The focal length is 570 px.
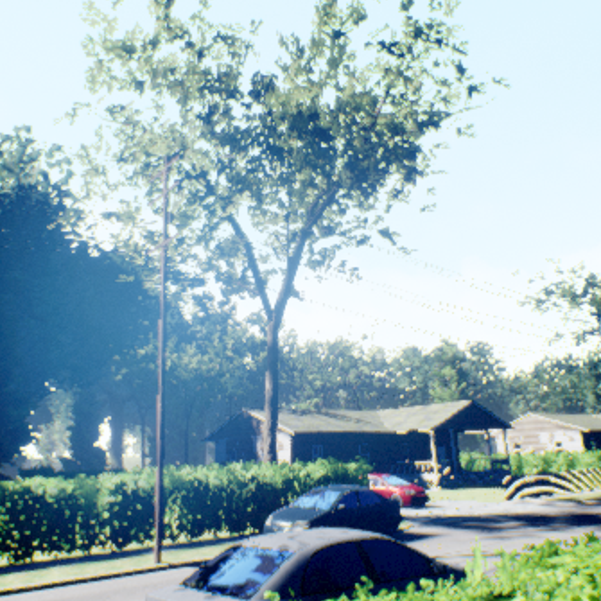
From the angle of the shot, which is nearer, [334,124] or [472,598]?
[472,598]

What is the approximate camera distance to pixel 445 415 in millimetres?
46540

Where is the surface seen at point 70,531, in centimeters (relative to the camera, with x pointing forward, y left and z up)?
(1667, 671, -670)

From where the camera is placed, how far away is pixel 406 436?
166 feet

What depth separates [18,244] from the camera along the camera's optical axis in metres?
55.3

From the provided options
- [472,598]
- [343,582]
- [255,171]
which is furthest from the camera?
[255,171]

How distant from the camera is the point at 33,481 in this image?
16.3m

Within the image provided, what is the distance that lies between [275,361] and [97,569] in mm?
12246

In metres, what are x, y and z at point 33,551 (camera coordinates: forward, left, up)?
(16.16, 7.57, -7.06)

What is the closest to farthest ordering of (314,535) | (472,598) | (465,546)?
1. (472,598)
2. (314,535)
3. (465,546)

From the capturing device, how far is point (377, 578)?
693 centimetres

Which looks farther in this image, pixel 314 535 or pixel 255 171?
pixel 255 171

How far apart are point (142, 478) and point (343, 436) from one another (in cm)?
2903

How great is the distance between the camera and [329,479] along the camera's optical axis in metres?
23.8

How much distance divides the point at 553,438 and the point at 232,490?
55714 mm

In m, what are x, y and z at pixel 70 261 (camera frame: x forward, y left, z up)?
(56.20, 23.00, 4.00)

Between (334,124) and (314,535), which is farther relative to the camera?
(334,124)

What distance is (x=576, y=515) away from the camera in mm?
23360

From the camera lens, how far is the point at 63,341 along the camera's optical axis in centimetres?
6012

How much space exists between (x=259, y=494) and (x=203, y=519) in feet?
8.22

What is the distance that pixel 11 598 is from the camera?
39.4ft

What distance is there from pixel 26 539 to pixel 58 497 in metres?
1.30

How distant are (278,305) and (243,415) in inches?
932
